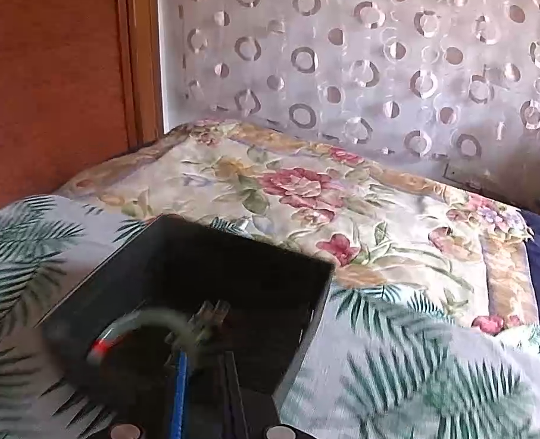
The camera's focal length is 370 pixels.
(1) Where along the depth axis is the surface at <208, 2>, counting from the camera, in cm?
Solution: Measured from the camera, the surface at <208, 2> is 183.8 cm away.
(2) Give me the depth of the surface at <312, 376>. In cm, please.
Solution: The distance from the camera to the surface at <312, 376> is 21.5 cm.
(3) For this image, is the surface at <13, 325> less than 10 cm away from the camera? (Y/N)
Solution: N
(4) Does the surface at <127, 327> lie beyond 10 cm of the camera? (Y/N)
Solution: Y
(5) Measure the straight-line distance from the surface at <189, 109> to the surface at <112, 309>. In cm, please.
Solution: The surface at <189, 109> and the surface at <112, 309> sit about 218.2 cm from each other.
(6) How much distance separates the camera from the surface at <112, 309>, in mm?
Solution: The distance from the camera to the surface at <112, 309> is 212 mm.
